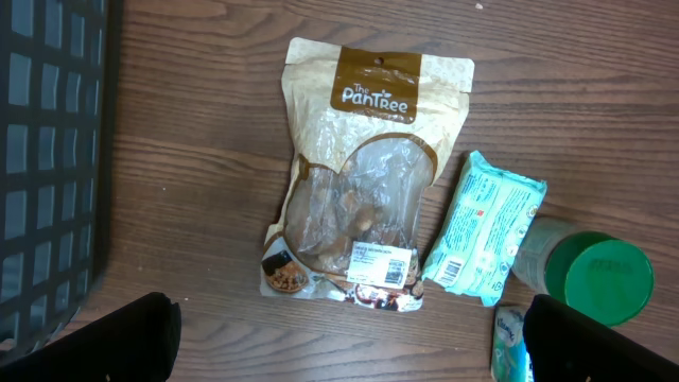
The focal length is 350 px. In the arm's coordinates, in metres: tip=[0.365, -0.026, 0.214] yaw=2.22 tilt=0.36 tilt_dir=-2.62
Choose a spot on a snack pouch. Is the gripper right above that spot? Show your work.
Snack pouch: pixel (378, 104)
Where the gripper would land: (328, 209)
Offset right in the image ≈ 0.039 m
Offset up in the image ≈ 0.085 m
Image right, in the arm's axes = (cos(yaw), sin(yaw)) = (cos(2.22), sin(2.22)) = (-0.605, 0.797)
Image up, in the arm's axes = (-sin(yaw), cos(yaw)) = (-0.797, -0.605)
Move = offset right · image right + offset up · image up = 0.039 · (-0.605, 0.797) + 0.085 · (-0.797, -0.605) = (-0.091, -0.020) m
Goal = tip + move = (0.365, -0.026) + (-0.091, -0.020) = (0.274, -0.046) m
Length of the move = √((-0.091)² + (-0.020)²) = 0.093 m
Lined up (within 0.02 m)? 0.093 ≥ 0.02, so no
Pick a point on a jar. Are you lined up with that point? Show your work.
Jar: pixel (578, 265)
Where the gripper would land: (328, 209)
Offset right in the image ≈ 0.177 m
Offset up in the image ≈ -0.031 m
Image right, in the arm's axes = (cos(yaw), sin(yaw)) = (cos(2.22), sin(2.22)) = (-0.605, 0.797)
Image up, in the arm's axes = (-sin(yaw), cos(yaw)) = (-0.797, -0.605)
Move = offset right · image right + offset up · image up = 0.177 · (-0.605, 0.797) + (-0.031) · (-0.797, -0.605) = (-0.082, 0.160) m
Goal = tip + move = (0.365, -0.026) + (-0.082, 0.160) = (0.283, 0.134) m
Length of the move = √((-0.082)² + 0.160²) = 0.180 m
Lined up (within 0.02 m)? 0.180 ≥ 0.02, so no
